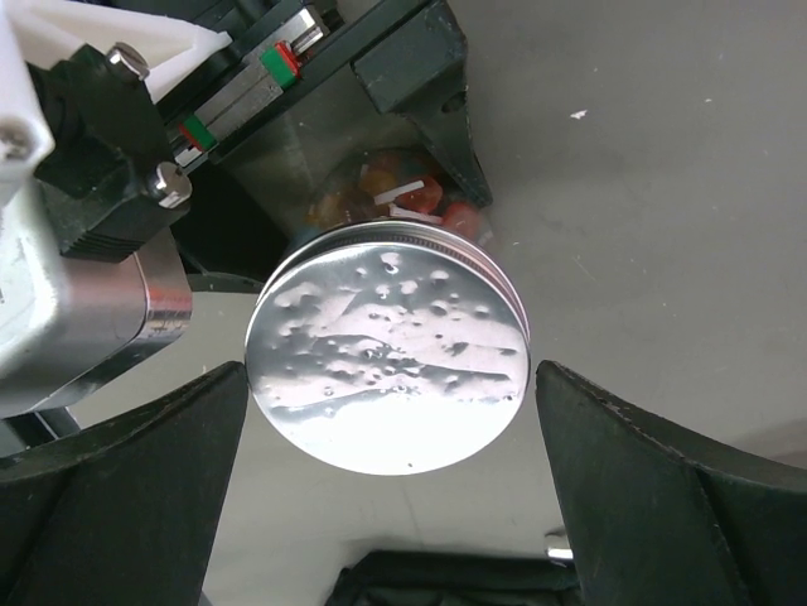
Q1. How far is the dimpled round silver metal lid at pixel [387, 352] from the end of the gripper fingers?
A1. 1.0 cm

